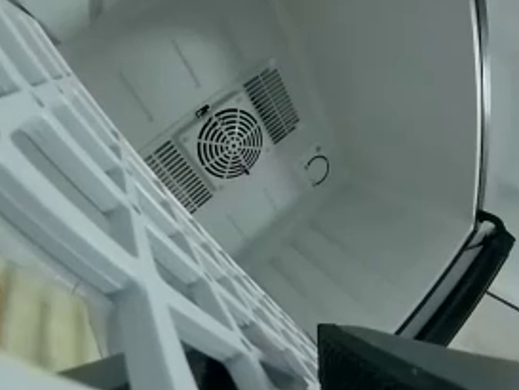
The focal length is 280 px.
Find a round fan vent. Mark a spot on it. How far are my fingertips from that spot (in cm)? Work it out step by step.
Where the fingertips would meet: at (292, 311), depth ≈ 11.0 cm
Round fan vent: at (229, 137), depth ≈ 32.1 cm
Forward = object depth - fingertip depth = 32.1 - 11.0 = 21.1 cm
Right of the fingertips ≈ -5.8 cm
Down from the fingertips ≈ -10.2 cm
Distance = √(forward² + right² + down²) = √(21.1² + (-5.8)² + (-10.2)²) = 24.1 cm
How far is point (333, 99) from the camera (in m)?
0.35
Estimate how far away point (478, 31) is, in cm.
17.0
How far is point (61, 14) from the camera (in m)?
0.12
